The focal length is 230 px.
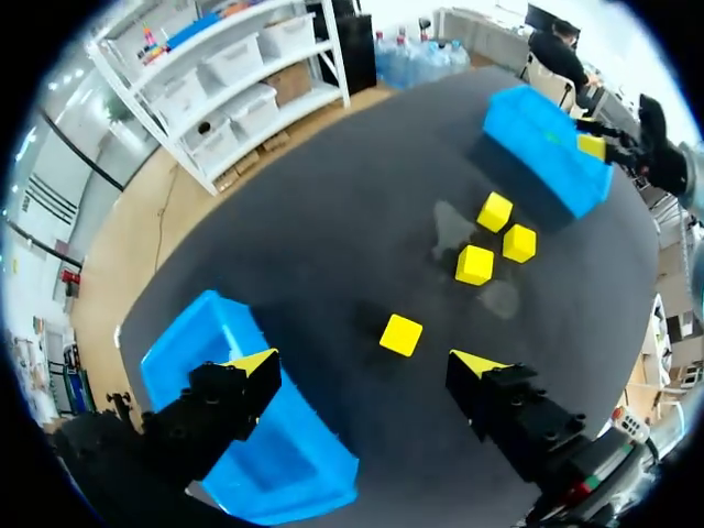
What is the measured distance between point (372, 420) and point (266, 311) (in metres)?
0.163

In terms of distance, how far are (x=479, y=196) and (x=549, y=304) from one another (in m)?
0.166

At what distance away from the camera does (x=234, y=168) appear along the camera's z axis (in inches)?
48.56

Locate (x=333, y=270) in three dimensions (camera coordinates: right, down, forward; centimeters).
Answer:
(-3.1, 0.1, 24.9)

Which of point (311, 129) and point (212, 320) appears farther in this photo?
point (311, 129)

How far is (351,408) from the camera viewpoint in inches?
8.01

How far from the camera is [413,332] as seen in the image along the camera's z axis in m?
0.196

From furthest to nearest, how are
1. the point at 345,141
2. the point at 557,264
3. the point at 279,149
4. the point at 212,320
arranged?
the point at 279,149, the point at 345,141, the point at 557,264, the point at 212,320

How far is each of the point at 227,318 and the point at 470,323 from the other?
9.30 inches

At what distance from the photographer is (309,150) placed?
30.8 centimetres

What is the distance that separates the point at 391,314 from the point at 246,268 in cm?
17.8

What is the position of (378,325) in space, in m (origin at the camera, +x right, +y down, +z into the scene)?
(0.016, 0.056, 0.229)

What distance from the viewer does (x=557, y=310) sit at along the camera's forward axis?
0.211m

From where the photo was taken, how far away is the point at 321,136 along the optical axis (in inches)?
12.45

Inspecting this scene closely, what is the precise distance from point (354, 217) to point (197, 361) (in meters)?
0.274

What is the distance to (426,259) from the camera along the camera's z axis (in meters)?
0.245

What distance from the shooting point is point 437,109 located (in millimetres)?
326

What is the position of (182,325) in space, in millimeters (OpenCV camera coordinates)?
(-180, 56, 174)

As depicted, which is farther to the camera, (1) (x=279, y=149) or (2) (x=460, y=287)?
(1) (x=279, y=149)

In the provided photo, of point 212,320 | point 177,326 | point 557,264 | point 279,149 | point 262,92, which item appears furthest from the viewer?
point 279,149

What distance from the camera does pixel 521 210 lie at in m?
0.254

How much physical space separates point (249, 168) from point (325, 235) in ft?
4.486

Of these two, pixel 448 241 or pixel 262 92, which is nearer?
pixel 448 241
